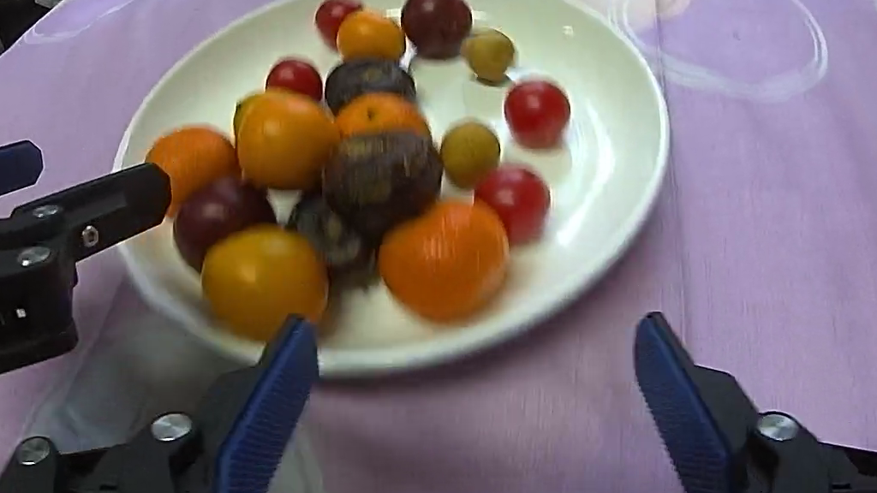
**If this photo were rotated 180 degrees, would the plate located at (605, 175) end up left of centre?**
Yes.

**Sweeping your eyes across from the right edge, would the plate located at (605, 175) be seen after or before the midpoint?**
Before.

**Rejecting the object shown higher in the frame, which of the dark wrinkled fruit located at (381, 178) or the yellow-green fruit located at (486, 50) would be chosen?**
The dark wrinkled fruit.

